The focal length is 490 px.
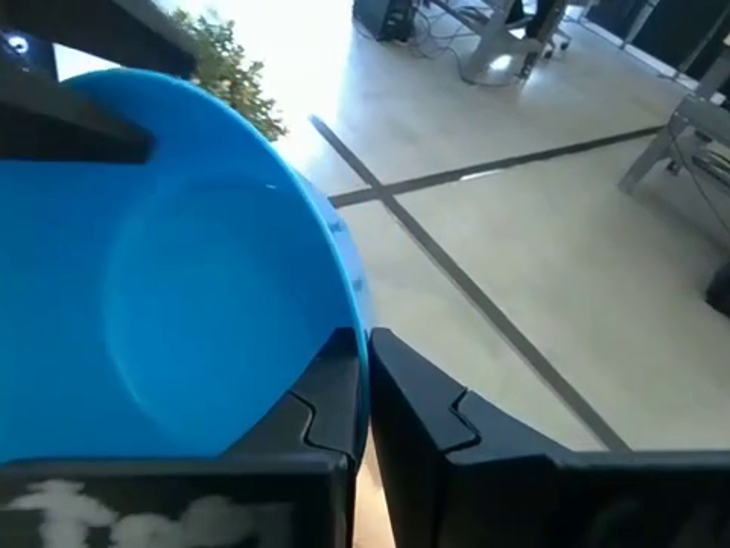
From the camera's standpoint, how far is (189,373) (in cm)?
15.0

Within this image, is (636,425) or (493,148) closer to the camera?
(636,425)

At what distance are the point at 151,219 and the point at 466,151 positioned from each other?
2592 mm

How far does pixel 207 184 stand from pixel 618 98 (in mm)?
4187

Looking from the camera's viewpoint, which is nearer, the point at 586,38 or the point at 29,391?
the point at 29,391

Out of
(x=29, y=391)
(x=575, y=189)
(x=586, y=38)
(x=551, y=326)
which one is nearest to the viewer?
(x=29, y=391)

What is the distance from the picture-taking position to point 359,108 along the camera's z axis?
2.612 m

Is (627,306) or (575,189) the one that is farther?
(575,189)

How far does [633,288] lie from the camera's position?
2.184m

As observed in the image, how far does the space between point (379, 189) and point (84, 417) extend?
2.075 m

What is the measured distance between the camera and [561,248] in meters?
2.242

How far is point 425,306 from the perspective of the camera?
1.764 meters

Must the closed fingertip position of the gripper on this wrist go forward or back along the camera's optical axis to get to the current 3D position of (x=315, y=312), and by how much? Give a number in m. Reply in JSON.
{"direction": "forward", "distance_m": 0.027}

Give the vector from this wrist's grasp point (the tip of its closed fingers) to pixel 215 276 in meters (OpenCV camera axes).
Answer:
(-0.047, -0.018, 0.037)

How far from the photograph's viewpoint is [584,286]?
82.75 inches

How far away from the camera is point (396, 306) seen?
1.723 metres

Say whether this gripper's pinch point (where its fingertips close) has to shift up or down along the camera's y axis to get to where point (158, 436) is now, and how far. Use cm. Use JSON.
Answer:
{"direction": "down", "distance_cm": 3.2}

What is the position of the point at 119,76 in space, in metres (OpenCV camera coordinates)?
(-0.054, -0.044, 0.105)

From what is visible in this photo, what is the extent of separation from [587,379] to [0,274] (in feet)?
6.165

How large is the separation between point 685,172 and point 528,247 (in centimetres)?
153.3

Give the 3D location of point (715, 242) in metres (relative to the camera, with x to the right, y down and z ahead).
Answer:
(1.757, -0.157, 2.617)

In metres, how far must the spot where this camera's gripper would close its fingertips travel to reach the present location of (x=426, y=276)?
1.777

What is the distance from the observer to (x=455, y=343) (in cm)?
169.1

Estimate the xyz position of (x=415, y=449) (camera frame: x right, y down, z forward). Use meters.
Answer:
(0.007, 0.025, 0.070)

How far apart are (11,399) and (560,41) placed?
4.654 metres

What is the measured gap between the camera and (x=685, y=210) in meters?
2.766

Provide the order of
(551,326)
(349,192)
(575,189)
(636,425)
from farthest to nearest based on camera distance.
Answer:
(575,189)
(349,192)
(551,326)
(636,425)
